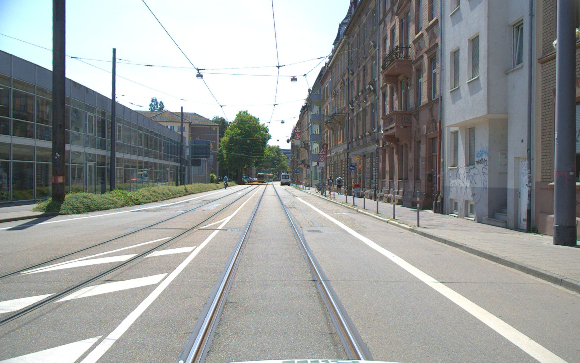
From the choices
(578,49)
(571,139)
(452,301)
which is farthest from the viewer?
(578,49)

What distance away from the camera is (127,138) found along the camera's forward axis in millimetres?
42789

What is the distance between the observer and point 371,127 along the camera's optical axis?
120 feet

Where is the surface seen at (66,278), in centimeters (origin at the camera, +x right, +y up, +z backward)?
(-340, -141, -724)

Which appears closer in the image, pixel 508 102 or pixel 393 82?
pixel 508 102

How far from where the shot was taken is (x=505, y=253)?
32.9 feet

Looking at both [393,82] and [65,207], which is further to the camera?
[393,82]

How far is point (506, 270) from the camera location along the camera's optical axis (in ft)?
28.4

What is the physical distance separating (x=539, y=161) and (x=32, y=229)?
14.9 meters

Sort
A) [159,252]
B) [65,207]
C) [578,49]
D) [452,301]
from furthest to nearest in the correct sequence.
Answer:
[65,207] → [578,49] → [159,252] → [452,301]

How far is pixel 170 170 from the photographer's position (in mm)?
60684

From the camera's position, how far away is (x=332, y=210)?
2443 centimetres

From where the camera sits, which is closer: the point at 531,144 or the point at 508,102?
the point at 531,144

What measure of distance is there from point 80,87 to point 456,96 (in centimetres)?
2436

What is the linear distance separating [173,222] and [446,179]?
11569 mm

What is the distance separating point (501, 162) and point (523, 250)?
23.6ft

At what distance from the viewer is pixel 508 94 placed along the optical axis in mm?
15467

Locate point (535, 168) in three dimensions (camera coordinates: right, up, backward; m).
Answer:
(6.86, 0.27, -13.89)

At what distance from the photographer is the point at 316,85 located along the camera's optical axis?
73.5 metres

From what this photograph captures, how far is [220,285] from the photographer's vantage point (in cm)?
717

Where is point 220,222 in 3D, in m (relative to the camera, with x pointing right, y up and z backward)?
(-2.54, -1.44, -16.67)

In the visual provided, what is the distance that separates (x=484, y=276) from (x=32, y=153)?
27.1m

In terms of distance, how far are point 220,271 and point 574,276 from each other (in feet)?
18.4
